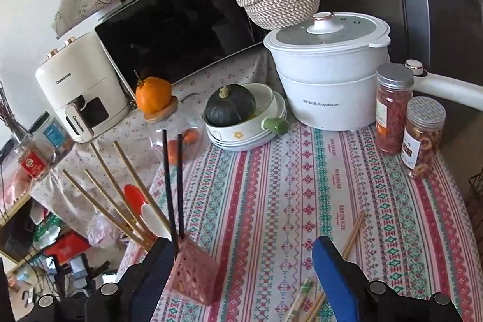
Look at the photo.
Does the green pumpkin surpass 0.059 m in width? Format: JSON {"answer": true}
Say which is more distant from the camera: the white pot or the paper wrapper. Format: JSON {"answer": "white pot"}
